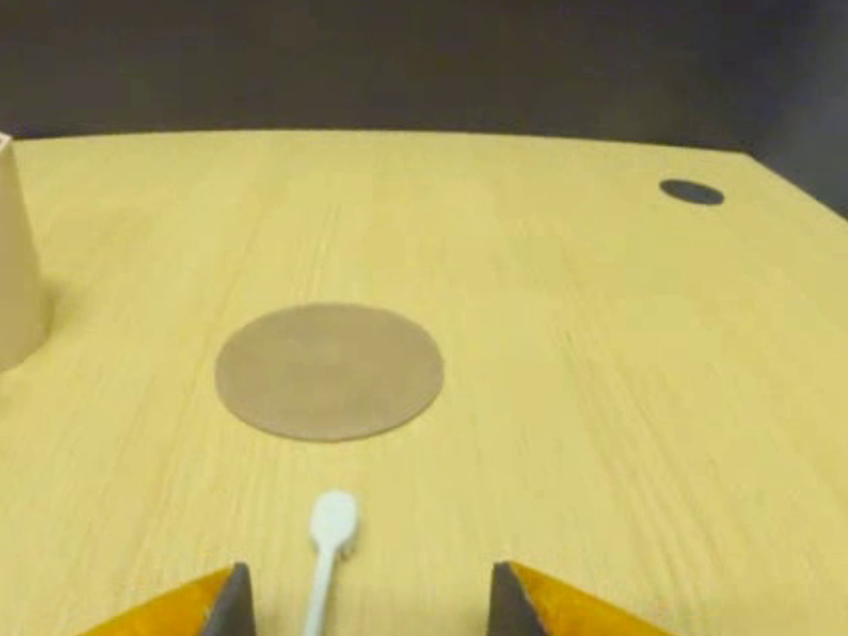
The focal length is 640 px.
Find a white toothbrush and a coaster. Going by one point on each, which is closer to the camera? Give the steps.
White toothbrush: pixel (333, 504), depth ~ 19.1 cm
Coaster: pixel (333, 369), depth ~ 26.8 cm
Compare the depths: 19.1 < 26.8
Closer: white toothbrush
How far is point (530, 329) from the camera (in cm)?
30.1
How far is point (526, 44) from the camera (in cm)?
52.8
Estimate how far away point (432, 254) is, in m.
0.37
